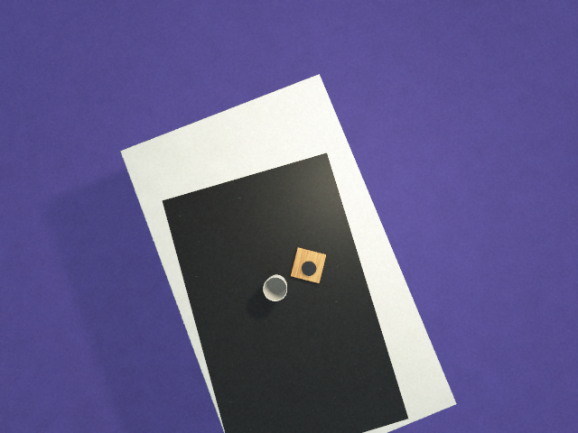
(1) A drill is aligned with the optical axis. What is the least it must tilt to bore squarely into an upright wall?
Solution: 86°
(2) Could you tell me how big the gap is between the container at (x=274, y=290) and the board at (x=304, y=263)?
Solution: 0.6in
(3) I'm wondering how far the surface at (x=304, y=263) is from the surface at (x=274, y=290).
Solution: 4.0in
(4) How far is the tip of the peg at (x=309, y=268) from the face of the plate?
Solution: 0.3in
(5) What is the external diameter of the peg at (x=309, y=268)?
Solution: 1.4in
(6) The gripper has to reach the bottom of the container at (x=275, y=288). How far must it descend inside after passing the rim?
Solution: 3.2in
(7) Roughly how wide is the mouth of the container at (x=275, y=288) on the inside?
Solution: 2.0in
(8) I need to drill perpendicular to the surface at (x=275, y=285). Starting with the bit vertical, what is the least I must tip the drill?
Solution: 0°
